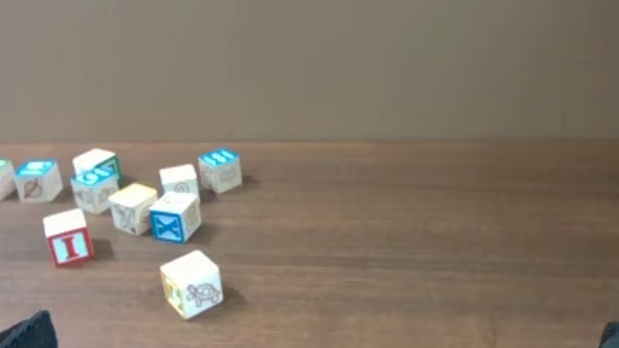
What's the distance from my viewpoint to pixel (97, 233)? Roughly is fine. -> About 487 millimeters from the camera.
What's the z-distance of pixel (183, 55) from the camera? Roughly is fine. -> Roughly 615 millimeters.
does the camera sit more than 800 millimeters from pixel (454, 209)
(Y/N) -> N.
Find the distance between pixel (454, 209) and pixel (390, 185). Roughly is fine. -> Around 72 millimeters, point to point.
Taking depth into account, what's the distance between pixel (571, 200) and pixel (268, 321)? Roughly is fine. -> About 299 millimeters apart.
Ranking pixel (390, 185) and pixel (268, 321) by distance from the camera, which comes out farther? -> Probably pixel (390, 185).
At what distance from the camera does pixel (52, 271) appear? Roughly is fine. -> 442 millimeters.
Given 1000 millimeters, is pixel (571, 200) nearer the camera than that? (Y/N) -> Y.
